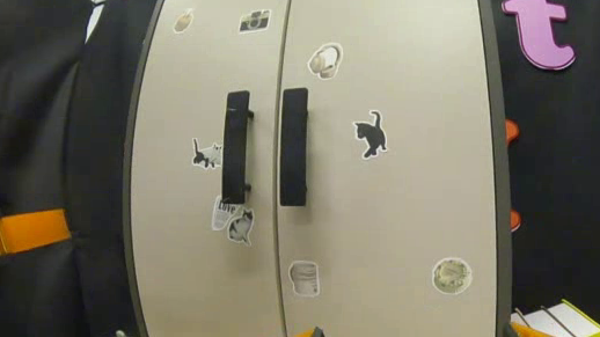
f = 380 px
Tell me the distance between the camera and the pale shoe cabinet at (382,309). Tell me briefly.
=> Approximately 0.407 m.
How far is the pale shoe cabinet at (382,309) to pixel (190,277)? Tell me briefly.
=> 0.282 m
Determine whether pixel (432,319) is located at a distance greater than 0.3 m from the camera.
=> yes
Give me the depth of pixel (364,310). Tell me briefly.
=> Depth: 0.416 m.
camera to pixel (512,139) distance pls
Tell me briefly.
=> Somewhere near 0.757 m.
